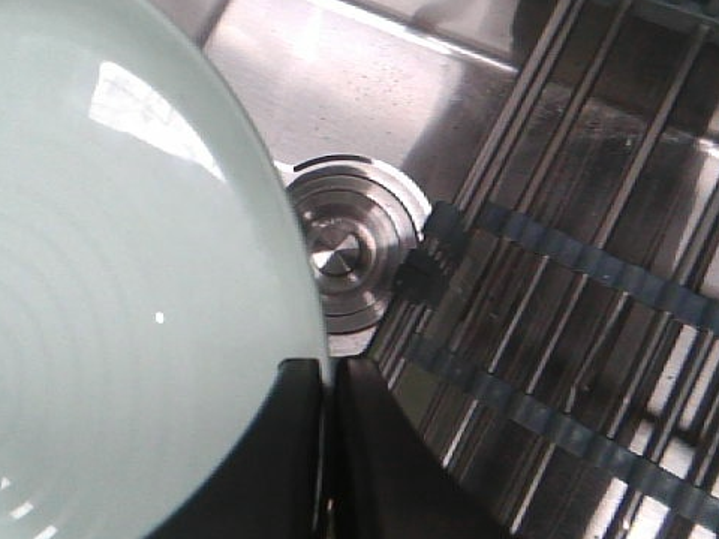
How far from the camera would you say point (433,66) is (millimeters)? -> 514 millimeters
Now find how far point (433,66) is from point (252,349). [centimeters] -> 40.5 centimeters
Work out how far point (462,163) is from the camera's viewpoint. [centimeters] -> 49.7 centimeters
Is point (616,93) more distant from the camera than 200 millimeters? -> Yes
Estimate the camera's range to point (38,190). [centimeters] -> 15.9 centimeters
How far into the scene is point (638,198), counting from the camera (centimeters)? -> 46.9 centimeters
